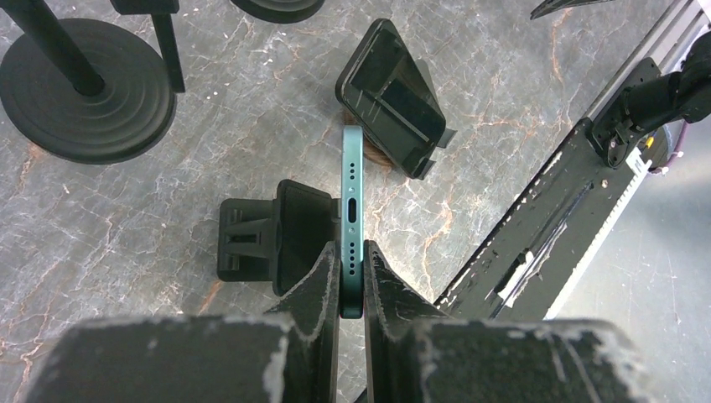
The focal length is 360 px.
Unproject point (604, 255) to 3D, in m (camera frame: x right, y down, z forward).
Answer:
(0.318, 0.069, 0.470)

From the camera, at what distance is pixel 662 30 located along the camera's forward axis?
0.580 meters

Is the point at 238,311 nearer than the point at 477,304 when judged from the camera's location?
Yes

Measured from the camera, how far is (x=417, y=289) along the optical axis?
369 mm

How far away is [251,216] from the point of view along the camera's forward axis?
303 millimetres

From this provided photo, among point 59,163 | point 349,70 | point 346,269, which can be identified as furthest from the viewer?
point 59,163

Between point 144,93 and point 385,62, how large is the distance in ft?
0.625

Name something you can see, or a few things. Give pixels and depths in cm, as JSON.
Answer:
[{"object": "phone", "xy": [353, 192], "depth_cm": 12.2}]

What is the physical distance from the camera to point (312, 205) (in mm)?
228

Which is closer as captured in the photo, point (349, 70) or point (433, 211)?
point (349, 70)

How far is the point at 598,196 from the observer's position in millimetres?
476

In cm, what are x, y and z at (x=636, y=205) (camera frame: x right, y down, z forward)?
(38.8, 0.4, 50.5)

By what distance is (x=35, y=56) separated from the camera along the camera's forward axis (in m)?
0.261

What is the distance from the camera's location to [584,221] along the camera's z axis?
0.463 m

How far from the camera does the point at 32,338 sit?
0.838ft

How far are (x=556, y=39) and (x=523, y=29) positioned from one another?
58 mm

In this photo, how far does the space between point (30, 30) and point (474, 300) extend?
411 millimetres

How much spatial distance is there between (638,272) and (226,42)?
0.578 m
